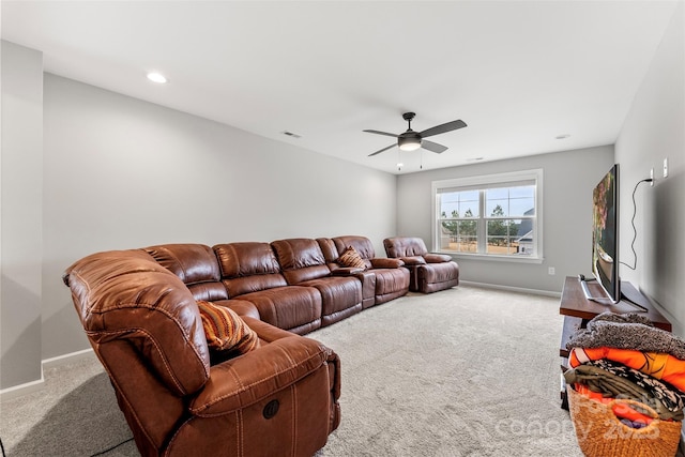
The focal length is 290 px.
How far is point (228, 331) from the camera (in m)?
1.335
